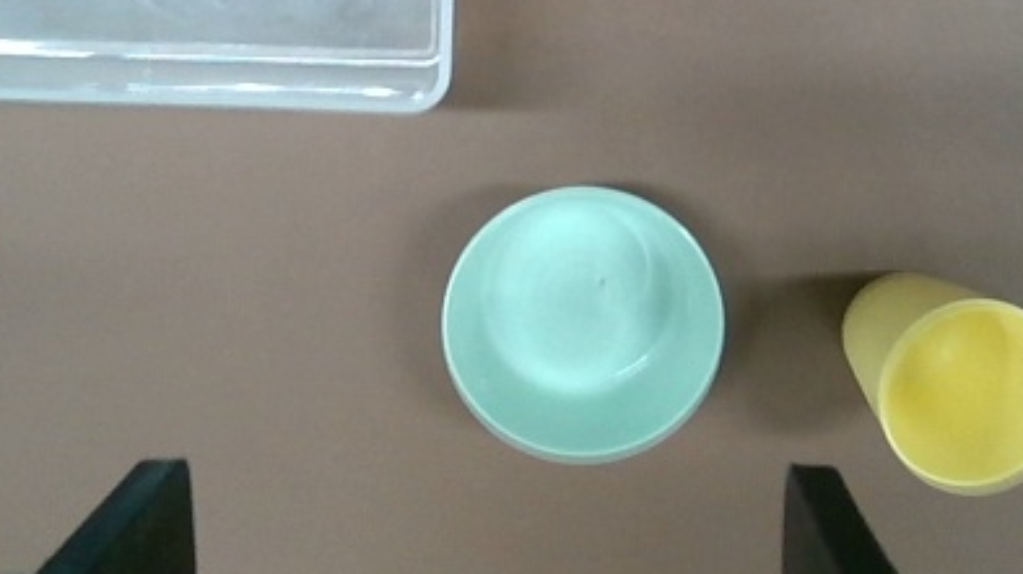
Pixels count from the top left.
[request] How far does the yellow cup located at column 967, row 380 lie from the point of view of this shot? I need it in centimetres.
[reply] Roughly 43.2 centimetres.
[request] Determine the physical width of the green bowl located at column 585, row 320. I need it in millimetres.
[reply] Roughly 119 millimetres.
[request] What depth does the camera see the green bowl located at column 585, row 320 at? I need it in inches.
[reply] Roughly 18.1 inches.
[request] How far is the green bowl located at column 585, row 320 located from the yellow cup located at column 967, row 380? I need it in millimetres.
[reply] Roughly 167 millimetres.
